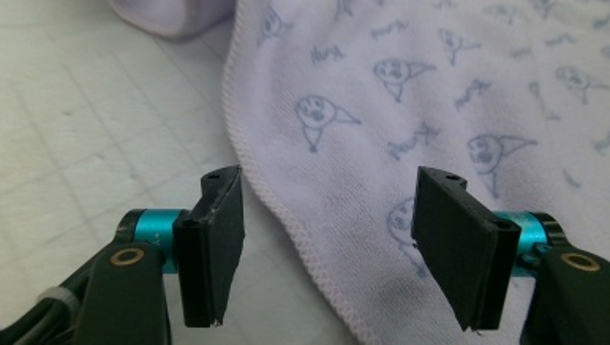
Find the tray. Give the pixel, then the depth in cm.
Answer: No tray visible.
